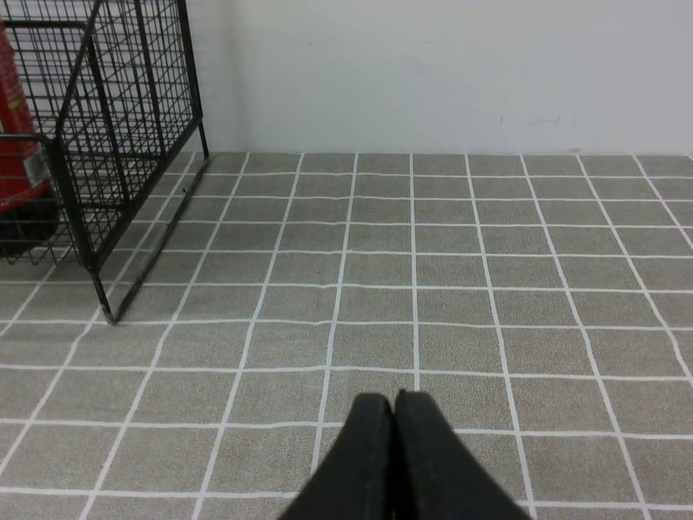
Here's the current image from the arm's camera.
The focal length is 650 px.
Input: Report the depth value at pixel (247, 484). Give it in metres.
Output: Roughly 0.291 m
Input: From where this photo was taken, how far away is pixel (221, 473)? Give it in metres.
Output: Roughly 0.296 m
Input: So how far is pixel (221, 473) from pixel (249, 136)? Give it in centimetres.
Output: Roughly 35.0 cm
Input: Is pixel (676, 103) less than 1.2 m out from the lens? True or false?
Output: True
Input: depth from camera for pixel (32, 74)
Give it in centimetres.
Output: Roughly 54.8 cm
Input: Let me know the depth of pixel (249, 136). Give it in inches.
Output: Roughly 22.7 in
